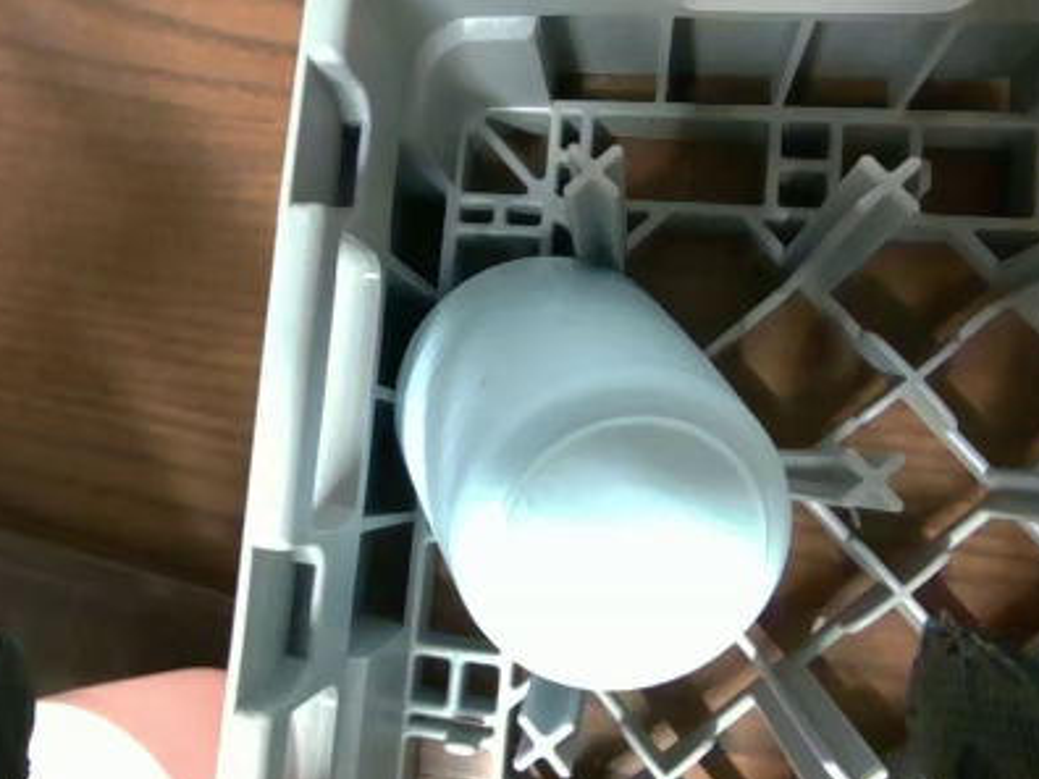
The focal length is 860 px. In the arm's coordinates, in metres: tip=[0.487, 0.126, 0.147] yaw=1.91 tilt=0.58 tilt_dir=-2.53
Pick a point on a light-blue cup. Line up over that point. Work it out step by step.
Light-blue cup: pixel (596, 504)
Where the gripper would land: (525, 631)
Error right in the image ~ 0.011 m
Error up in the image ~ 0.020 m
Image right, in the arm's axes = (cos(yaw), sin(yaw)) = (cos(1.91), sin(1.91)) = (-0.333, 0.943)
Image up, in the arm's axes = (-sin(yaw), cos(yaw)) = (-0.943, -0.333)
Move = error right * image right + error up * image up = 0.011 * (-0.333, 0.943) + 0.020 * (-0.943, -0.333) = (-0.023, 0.004) m
New position = tip + move = (0.487, 0.126) + (-0.023, 0.004) = (0.464, 0.130) m
Length of the move = sqrt((-0.023)**2 + 0.004**2) = 0.023 m
Lined up already (within 0.02 m)? 0.023 >= 0.02, so no
